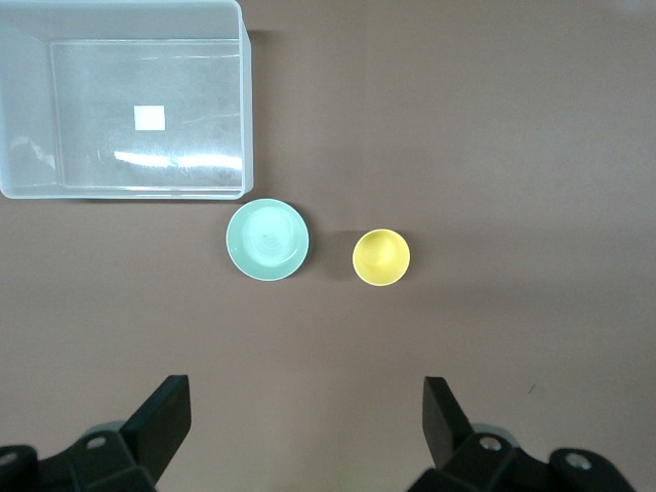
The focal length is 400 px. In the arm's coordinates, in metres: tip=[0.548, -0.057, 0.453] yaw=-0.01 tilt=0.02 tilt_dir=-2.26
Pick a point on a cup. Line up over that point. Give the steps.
Cup: pixel (381, 256)
Spot straight below the gripper: (329, 258)
Offset right in the picture: about 0.079 m
Offset up in the picture: about 0.004 m
Picture right, in the arm's axes = (cos(yaw), sin(yaw)) = (cos(-0.01), sin(-0.01)) = (1.000, -0.010)
Picture up, in the arm's axes = (-sin(yaw), cos(yaw)) = (0.010, 1.000)
Move = offset right * picture right + offset up * picture up = 0.079 * (1.000, -0.010) + 0.004 * (0.010, 1.000) = (0.079, 0.003) m
Goal = tip + move = (0.548, -0.057) + (0.079, 0.003) = (0.627, -0.054) m
Length of the move = sqrt(0.079^2 + 0.003^2) = 0.079 m
Already lined up (within 0.02 m)? 0.079 >= 0.02, so no
